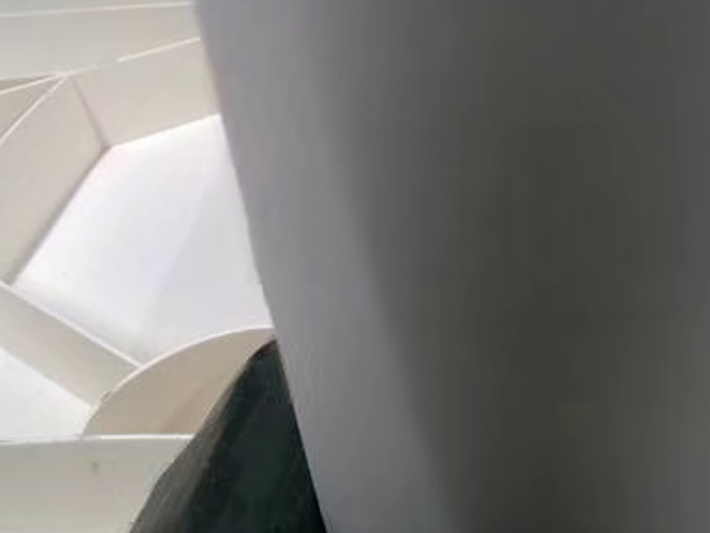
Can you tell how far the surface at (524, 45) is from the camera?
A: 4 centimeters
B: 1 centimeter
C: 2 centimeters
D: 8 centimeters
A
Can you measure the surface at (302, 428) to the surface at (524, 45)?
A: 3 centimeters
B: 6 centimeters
A
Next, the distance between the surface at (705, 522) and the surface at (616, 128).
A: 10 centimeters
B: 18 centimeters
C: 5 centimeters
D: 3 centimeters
D
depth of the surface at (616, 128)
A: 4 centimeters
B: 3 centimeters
A
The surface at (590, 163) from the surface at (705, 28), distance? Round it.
1 centimeter
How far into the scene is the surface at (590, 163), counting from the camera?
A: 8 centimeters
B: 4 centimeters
B
